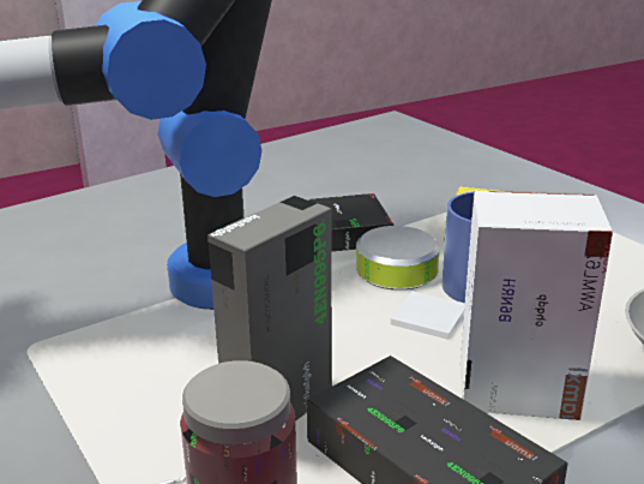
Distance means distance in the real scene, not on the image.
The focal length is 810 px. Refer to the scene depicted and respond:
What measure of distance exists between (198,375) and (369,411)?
0.539 ft

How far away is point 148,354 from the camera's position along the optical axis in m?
0.721

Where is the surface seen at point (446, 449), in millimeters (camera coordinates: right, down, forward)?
(84, 140, 552)

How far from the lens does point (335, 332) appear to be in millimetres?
754

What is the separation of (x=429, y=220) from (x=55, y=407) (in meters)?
0.494

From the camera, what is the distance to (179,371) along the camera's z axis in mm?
698

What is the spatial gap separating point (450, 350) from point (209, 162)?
0.273 m

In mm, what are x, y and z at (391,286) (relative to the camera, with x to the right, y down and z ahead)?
(69, 45, 816)

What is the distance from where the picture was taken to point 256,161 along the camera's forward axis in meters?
0.742

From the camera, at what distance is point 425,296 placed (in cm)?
79.7

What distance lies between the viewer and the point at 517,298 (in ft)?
1.969

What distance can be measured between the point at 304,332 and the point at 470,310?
0.126m

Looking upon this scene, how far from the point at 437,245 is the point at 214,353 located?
0.261m

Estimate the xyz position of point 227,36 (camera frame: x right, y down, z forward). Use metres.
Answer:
(-0.083, -0.179, 0.697)

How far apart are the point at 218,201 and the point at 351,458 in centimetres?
28.9

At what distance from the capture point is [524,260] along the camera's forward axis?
1.921 ft

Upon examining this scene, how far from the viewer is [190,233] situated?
0.782 meters

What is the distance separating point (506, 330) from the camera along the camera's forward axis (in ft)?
2.013
